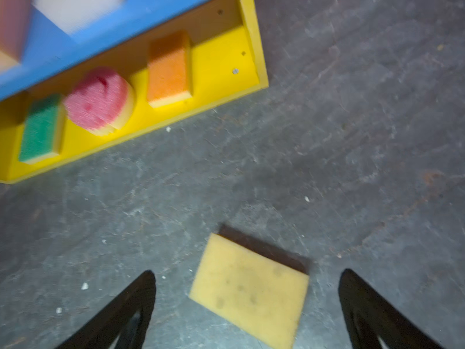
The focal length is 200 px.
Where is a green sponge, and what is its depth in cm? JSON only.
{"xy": [41, 140], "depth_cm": 33.3}
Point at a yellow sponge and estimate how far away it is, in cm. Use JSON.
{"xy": [246, 287], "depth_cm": 20.5}
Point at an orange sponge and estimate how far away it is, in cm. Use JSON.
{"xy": [169, 79], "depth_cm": 29.9}
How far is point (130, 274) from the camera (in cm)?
26.2
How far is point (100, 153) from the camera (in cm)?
33.6
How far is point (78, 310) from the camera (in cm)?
26.7
